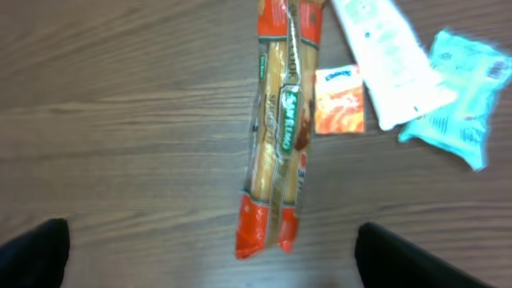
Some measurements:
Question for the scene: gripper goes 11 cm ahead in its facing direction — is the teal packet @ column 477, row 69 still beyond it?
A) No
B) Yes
B

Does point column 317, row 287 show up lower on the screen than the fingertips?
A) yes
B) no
A

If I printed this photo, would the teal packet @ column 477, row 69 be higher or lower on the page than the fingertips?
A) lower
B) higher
B

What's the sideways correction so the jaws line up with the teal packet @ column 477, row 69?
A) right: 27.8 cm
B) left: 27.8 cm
A

